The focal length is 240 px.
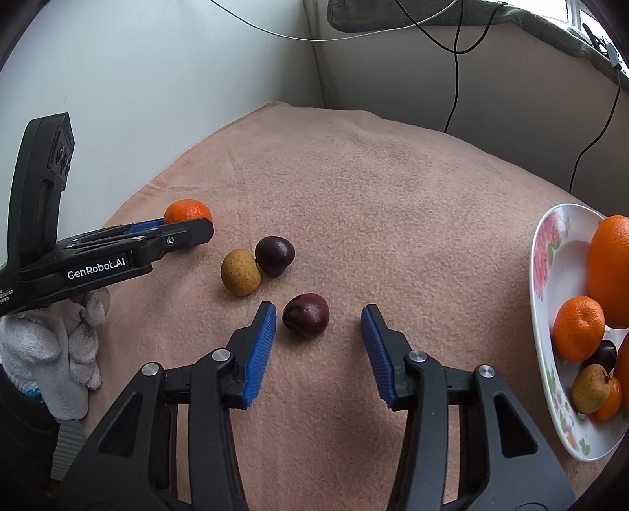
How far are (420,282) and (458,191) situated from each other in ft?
0.306

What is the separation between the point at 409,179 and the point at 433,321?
0.382ft

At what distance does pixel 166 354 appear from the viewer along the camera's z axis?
124mm

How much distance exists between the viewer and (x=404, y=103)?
339 mm

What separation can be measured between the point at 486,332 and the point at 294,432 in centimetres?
11.3

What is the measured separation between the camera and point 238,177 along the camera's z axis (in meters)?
0.230

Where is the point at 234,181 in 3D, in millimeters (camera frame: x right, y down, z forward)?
(-82, -68, 228)

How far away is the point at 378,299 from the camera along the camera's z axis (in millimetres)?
130

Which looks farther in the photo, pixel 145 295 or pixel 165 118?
pixel 165 118

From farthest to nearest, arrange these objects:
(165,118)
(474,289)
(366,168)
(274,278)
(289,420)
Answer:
(165,118), (366,168), (274,278), (474,289), (289,420)

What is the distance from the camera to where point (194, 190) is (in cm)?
23.2

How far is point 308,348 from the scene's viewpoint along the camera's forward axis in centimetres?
11.9

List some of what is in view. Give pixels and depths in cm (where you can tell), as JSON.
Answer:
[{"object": "dark plum", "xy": [274, 256], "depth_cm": 14.3}, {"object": "yellow-brown fruit", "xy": [241, 272], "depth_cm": 13.5}, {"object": "plate", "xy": [545, 252]}]

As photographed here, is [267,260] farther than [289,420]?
Yes

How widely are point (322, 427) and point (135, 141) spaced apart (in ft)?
1.091

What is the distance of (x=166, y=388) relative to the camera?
0.057 meters

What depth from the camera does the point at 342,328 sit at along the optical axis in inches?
4.86

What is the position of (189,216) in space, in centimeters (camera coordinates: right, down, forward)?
(-9.8, -2.5, 16.8)
